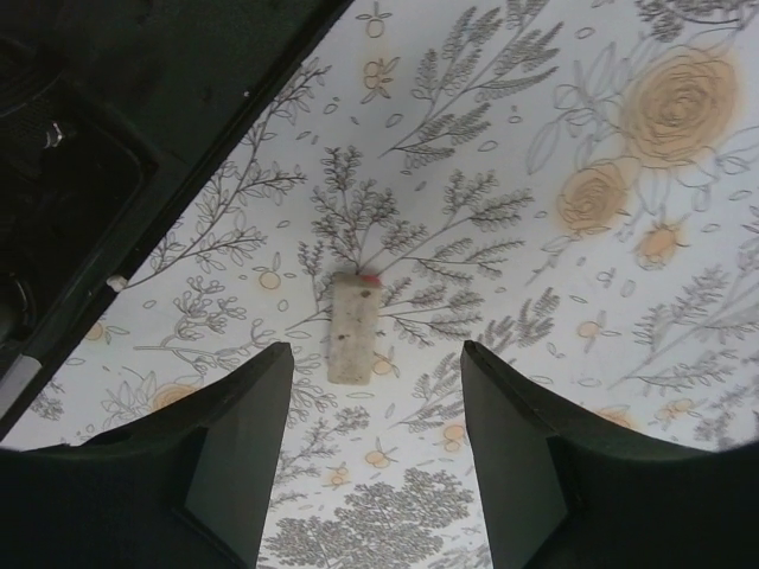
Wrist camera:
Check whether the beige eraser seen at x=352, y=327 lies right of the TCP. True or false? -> False
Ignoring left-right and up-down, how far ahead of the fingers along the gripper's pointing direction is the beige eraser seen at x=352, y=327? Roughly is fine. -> Around 4 centimeters
